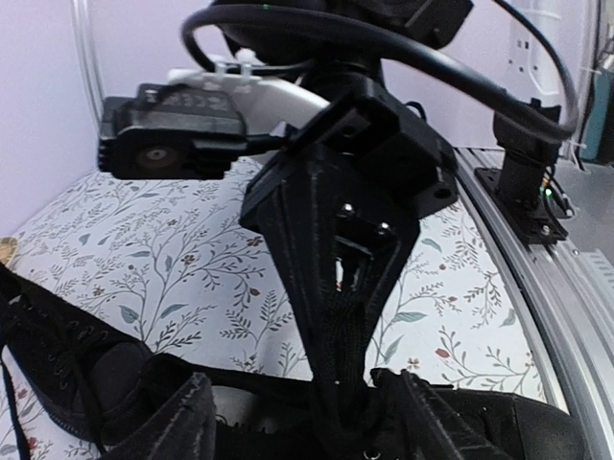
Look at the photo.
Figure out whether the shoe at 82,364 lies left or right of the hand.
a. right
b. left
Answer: b. left
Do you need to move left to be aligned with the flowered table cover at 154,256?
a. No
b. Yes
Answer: b. Yes
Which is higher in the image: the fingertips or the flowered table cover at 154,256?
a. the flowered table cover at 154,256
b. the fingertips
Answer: a. the flowered table cover at 154,256
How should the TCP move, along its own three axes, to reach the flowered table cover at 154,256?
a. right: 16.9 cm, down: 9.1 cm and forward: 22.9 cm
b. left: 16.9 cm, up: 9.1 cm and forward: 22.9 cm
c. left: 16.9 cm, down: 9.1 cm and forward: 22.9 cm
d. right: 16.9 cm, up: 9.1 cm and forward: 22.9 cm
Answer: c. left: 16.9 cm, down: 9.1 cm and forward: 22.9 cm
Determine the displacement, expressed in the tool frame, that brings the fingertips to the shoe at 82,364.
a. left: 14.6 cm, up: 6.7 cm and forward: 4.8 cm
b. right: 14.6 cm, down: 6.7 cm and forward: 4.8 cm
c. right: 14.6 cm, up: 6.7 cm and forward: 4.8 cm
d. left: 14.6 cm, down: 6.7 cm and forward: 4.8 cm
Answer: d. left: 14.6 cm, down: 6.7 cm and forward: 4.8 cm
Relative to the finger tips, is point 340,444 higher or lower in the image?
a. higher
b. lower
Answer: b. lower
